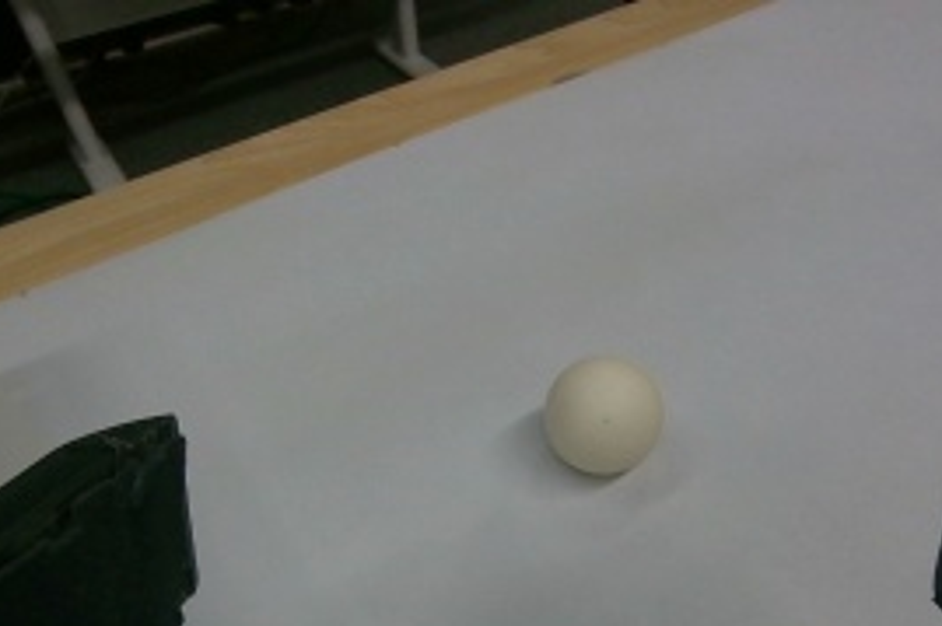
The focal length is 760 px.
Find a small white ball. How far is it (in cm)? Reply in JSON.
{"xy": [604, 414], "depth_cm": 24.3}
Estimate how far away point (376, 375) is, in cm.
30.1
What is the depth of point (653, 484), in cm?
26.3
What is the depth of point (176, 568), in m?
0.083
